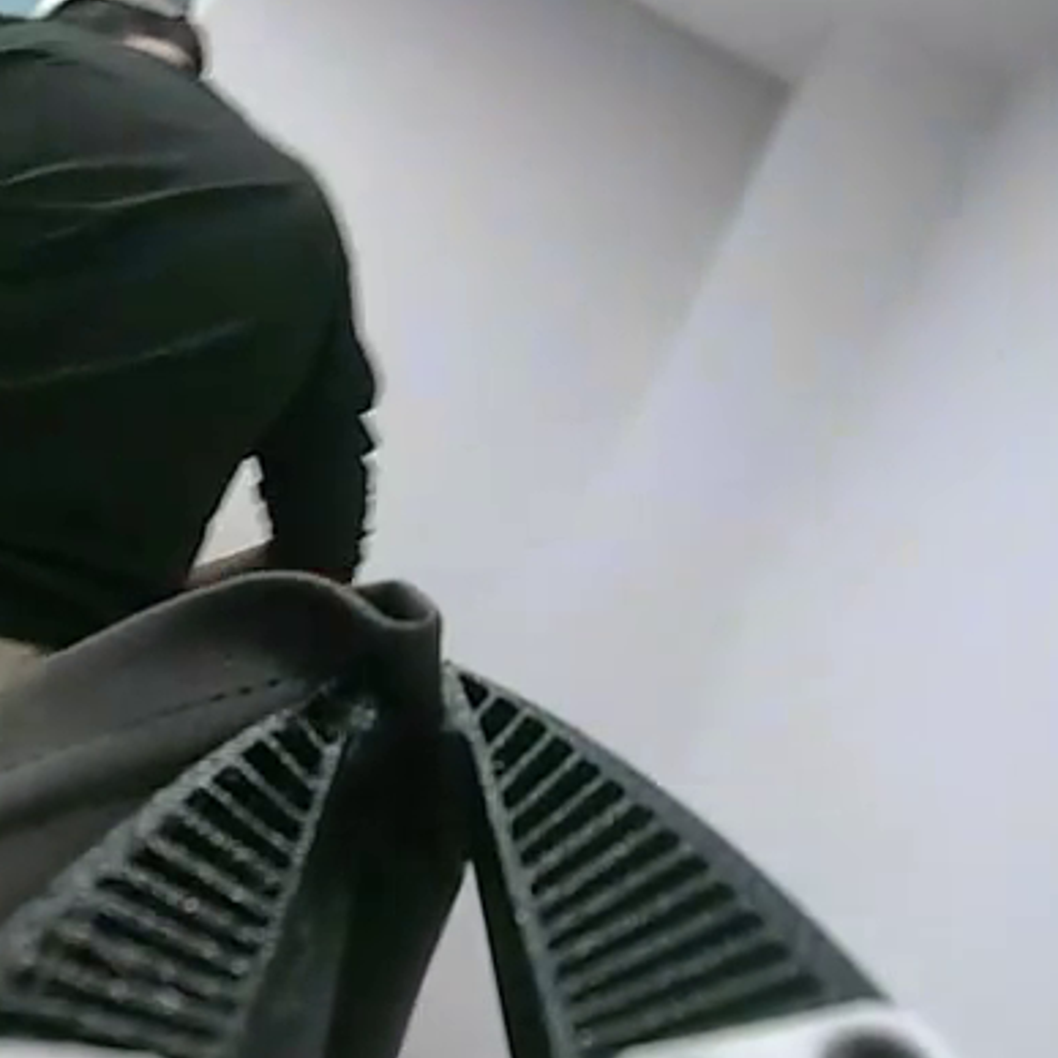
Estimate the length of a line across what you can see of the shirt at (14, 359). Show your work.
True span: about 39.2 cm
Opposite edges: (14, 20), (14, 636)
Span in pixels = 636 - 20 = 616 px
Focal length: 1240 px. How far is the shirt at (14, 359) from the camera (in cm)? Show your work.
Depth = focal length * true span / span in pixels = 1240 * 39.2 / 616 = 78.9 cm
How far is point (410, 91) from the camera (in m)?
2.044
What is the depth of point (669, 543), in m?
1.693
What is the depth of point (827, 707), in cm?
134.9
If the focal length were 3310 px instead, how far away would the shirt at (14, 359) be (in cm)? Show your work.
Depth = focal length * true span / span in pixels = 3310 * 39.2 / 616 = 210.6 cm
